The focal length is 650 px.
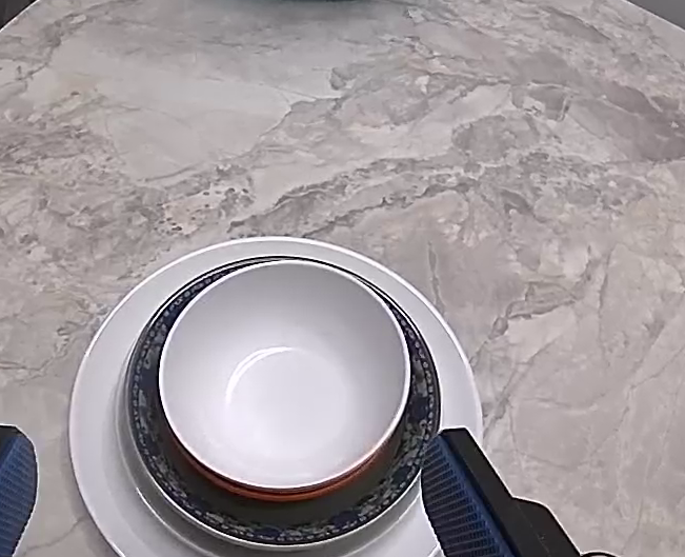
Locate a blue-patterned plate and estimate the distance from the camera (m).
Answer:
(396,491), 0.281 m

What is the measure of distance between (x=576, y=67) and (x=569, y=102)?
59 mm

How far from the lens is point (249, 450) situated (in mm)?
293

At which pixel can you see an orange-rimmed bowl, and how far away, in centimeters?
(280, 491), 25.7 centimeters

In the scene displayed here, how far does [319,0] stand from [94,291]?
36.0 centimetres

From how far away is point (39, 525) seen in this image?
303mm

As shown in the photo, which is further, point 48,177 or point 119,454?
point 48,177

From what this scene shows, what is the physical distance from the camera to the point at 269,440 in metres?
0.298

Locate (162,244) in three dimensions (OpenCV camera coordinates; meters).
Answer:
(-0.116, -0.022, 0.409)

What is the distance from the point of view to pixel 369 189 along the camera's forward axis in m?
0.457

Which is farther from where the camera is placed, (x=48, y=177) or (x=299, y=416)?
(x=48, y=177)

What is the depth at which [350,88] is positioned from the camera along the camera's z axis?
512 mm

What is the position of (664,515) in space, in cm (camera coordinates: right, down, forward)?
(20.9, 14.6, 35.5)

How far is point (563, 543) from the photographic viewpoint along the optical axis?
0.294 feet

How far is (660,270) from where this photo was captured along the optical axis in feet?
1.501

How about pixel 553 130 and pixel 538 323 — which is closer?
pixel 538 323

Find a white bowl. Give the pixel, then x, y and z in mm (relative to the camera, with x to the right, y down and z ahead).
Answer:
(285,375), at (-27, 47, 314)

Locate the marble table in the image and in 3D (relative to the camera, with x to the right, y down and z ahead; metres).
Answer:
(354, 122), at (0.011, -0.119, 0.492)

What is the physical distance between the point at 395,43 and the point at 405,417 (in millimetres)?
368

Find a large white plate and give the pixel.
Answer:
[112,491]

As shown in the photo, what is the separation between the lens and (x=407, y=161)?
47.6 cm

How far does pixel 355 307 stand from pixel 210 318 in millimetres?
68
